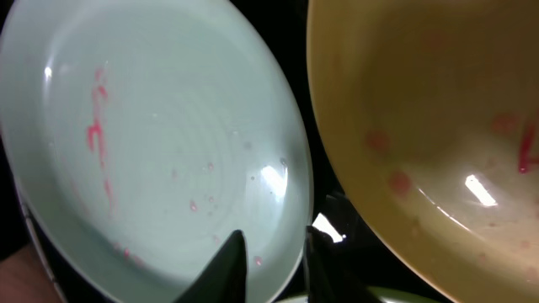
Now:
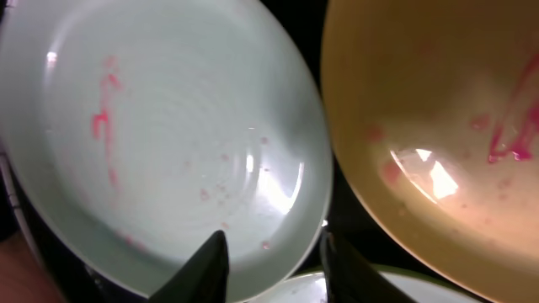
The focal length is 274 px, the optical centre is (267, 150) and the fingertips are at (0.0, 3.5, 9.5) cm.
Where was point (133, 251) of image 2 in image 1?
[131, 266]
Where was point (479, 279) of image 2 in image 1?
out of view
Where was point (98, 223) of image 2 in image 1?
[98, 236]
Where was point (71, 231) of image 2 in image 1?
[70, 242]
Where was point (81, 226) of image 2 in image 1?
[80, 238]
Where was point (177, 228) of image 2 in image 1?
[169, 241]
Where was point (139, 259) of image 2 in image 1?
[135, 274]
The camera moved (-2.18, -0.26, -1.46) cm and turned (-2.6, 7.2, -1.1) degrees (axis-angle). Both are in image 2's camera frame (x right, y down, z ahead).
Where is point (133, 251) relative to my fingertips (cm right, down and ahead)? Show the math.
Same point in image 1: (131, 266)
Lens distortion: small
Corrected for the turn = (131, 266) rotated by (2.6, -7.2, 1.1) degrees = (86, 257)
Disparity in x = 86 - 133 = -47 px
Pixels from centre = 86 - 267 = -181 px
Depth = (focal length × move right - pixels from centre × move ahead) / disparity = (274 × (-2.18) - (-181) × (-1.46)) / (-47) = (-597.32 - 264.26) / (-47) = -861.58 / (-47) = 18.3 cm
Right of the camera = (x - centre x) × depth / focal length = (133 - 267) × 18.3 / 274 = -8.9 cm
Down from the camera = (y - centre y) × depth / focal length = (251 - 150) × 18.3 / 274 = 6.7 cm
From the fingertips = (right, down, depth) - fingertips = (-8.9, 6.7, 18.3) - (0.0, 3.5, 9.5) = (-8.9, 3.2, 8.8) cm
Would the fingertips close on that exact spot? no
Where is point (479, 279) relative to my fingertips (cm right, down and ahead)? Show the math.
Same point in image 1: out of view, so can't triangulate
Estimated depth ≈ 11.4 cm
Right of the camera ≈ 9.0 cm
Down from the camera ≈ 5.4 cm
From the fingertips = (right, down, depth) - fingertips = (9.0, 5.4, 11.4) - (0.0, 3.5, 9.5) = (9.0, 1.9, 1.9) cm
Would the fingertips close on that exact spot? no
